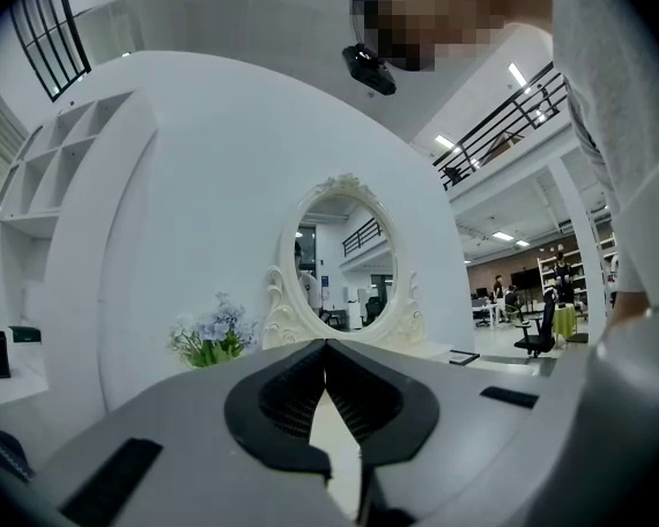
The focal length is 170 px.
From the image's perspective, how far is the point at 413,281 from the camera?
749mm

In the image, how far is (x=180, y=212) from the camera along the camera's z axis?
0.496 metres

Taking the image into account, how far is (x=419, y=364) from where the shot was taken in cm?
7.3

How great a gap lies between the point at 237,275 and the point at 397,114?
4.211m

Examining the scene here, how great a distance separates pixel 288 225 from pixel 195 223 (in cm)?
33.5

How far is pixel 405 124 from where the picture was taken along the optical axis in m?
2.982

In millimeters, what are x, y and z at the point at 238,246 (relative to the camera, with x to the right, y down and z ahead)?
(-308, -55, 550)

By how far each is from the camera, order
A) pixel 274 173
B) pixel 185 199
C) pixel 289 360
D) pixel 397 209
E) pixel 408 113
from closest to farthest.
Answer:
pixel 289 360
pixel 185 199
pixel 274 173
pixel 397 209
pixel 408 113

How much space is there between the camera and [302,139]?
732mm

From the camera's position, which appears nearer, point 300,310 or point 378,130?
point 300,310

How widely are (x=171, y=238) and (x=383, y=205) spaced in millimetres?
863

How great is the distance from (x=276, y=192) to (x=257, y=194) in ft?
0.253

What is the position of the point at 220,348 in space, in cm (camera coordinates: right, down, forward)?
(-23.7, 19.0, 32.6)

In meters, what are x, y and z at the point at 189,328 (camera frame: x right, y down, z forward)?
(-0.297, 0.144, 0.301)

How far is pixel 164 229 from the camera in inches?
18.37

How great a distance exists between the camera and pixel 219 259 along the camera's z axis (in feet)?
1.703

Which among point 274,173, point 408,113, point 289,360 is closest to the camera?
point 289,360

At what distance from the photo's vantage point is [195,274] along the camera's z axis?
48.4 cm

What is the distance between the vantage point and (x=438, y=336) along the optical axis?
0.783 metres

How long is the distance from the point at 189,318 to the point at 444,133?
4.895m

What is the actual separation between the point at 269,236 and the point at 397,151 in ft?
3.317

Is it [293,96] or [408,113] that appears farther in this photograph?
[408,113]

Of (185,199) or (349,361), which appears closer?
(349,361)
